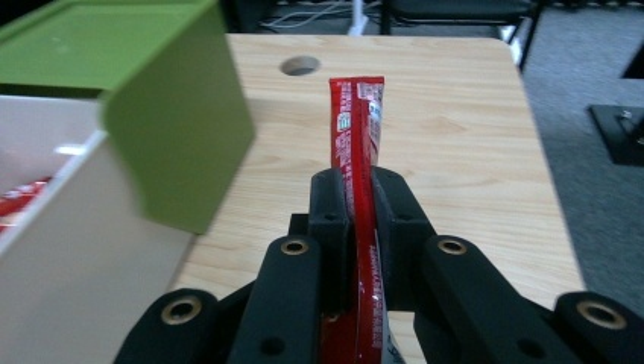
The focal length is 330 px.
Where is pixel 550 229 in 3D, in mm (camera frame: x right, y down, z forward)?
(160, 33, 228)

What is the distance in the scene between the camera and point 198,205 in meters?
0.236

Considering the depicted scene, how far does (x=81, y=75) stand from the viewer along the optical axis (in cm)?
17.3

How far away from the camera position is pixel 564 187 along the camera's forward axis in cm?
98.3

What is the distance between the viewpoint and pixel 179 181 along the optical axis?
0.697 ft

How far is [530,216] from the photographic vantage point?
9.34 inches

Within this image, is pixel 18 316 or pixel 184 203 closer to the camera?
pixel 18 316

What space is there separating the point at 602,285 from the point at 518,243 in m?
0.805

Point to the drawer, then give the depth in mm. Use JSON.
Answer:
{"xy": [67, 251], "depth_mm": 145}

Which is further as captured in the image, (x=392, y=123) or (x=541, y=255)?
(x=392, y=123)

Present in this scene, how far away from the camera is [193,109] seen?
221 mm

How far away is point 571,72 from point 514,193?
4.981 ft

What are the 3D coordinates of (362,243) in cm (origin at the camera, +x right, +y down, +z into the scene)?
(1.1, 1.6, 8.8)

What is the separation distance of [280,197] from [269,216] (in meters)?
0.019

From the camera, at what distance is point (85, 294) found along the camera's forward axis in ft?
0.514

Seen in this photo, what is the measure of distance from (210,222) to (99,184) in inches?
4.03

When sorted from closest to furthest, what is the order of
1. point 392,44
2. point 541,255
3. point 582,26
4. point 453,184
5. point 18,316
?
point 18,316 < point 541,255 < point 453,184 < point 392,44 < point 582,26

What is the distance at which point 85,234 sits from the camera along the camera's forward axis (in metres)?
0.154
